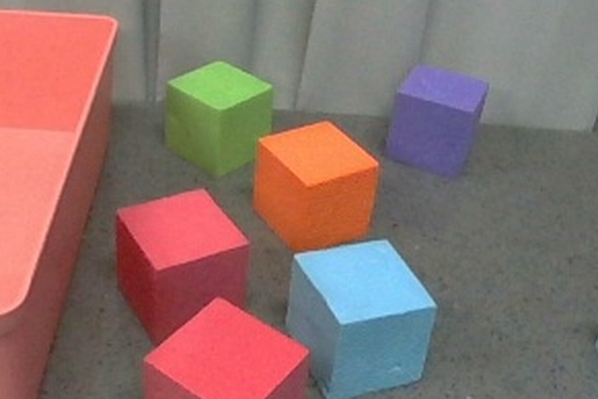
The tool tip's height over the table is 27 centimetres.
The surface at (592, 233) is 0 centimetres above the table.
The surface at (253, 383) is 6 centimetres above the table.
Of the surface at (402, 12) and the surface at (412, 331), the surface at (402, 12) is higher.
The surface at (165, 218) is 6 centimetres above the table.
